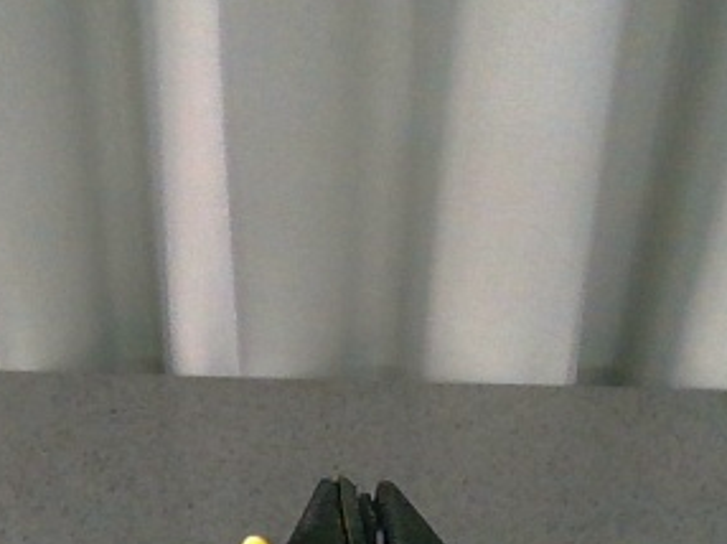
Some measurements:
1. How far does the camera sit from the point at (224, 77), in m?
Maybe 0.542m.
2. Is the separation between the point at (591, 153) and the camera under 0.8m?
Yes
3. Not the pixel distance, the real one: how far is the point at (591, 153) from the point at (346, 102), in m?
My estimate is 0.137m.
4. I want to know how far the point at (242, 514) is from the camera. I need it in m.
0.524m, roughly.
5. Tell me the distance from the camera to the point at (346, 102). I need it in m.
0.580m or so.
6. distance from camera to the point at (529, 463), in m?
About 0.576m from the camera.
7. Estimate depth: the point at (545, 34). I need it in m.
It's about 0.535m away.
8. Does the point at (672, 474) lie beyond 1.4m of the camera?
No
